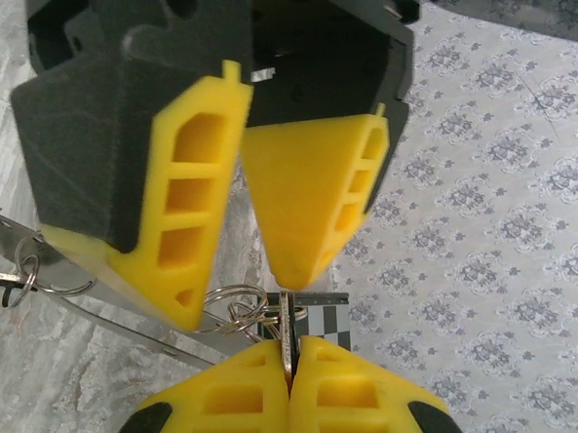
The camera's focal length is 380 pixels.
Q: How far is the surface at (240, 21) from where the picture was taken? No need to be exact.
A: roughly 7 centimetres
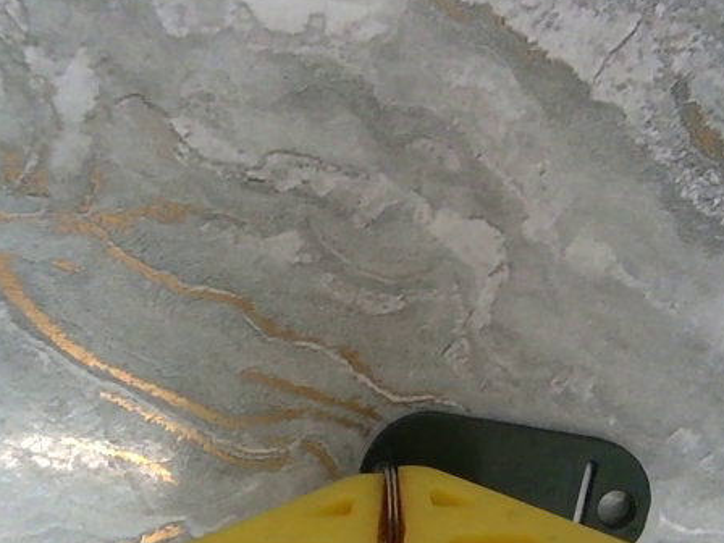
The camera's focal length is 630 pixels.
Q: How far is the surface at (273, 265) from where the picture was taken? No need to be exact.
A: roughly 9 centimetres
